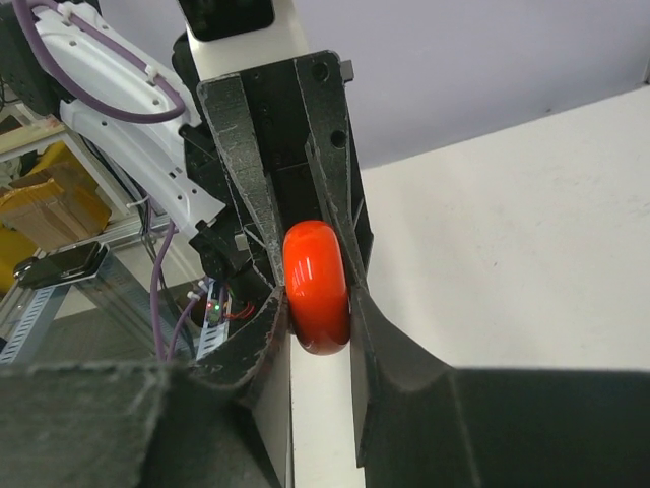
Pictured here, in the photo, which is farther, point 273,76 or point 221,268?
point 221,268

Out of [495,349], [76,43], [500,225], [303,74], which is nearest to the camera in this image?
[303,74]

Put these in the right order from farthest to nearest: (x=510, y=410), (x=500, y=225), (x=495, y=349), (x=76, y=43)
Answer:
1. (x=500, y=225)
2. (x=495, y=349)
3. (x=76, y=43)
4. (x=510, y=410)

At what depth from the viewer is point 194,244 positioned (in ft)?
1.539

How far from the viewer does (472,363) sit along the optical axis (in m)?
0.407

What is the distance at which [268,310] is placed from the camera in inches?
4.48

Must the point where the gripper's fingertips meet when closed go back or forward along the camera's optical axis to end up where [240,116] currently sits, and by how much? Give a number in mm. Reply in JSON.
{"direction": "forward", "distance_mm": 33}

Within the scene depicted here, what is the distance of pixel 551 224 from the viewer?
1.668ft

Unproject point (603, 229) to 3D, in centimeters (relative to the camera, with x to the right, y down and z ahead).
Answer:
(34.0, -2.2, 48.0)

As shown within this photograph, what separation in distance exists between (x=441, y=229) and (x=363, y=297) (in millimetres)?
457

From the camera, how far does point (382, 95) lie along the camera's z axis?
0.720 m

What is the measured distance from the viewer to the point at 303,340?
131 millimetres

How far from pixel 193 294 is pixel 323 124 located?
0.475m

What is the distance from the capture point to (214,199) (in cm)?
45.9

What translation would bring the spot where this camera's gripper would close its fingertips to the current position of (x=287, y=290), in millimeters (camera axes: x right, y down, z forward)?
(-11, -3, -18)

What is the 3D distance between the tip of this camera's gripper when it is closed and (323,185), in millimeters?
56

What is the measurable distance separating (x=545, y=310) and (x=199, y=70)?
1.345ft

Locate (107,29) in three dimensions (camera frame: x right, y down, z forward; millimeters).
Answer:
(-206, -203, 366)

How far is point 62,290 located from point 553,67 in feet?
3.284

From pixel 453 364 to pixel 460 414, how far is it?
412 mm

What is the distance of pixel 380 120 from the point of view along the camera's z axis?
753 millimetres

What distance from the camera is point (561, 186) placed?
0.551 metres

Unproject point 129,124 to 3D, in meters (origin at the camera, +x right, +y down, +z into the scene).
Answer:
(-0.208, -0.129, 0.414)

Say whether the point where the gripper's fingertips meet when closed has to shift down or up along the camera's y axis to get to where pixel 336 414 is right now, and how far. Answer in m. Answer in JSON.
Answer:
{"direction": "down", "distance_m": 0.157}

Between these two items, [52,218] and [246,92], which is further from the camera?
[52,218]

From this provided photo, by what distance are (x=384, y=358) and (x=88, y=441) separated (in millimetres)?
60

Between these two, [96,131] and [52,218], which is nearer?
[96,131]
